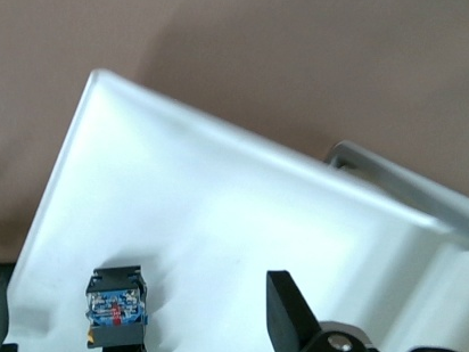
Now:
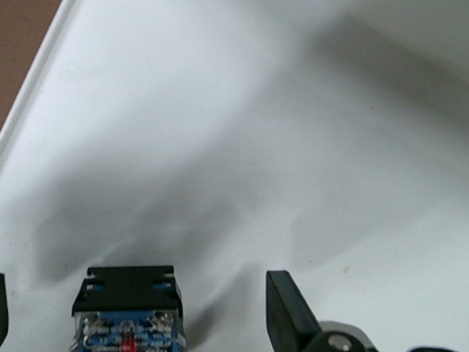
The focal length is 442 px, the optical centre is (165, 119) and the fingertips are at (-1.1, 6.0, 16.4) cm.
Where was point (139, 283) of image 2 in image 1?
[120, 276]
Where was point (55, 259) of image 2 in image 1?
[75, 266]
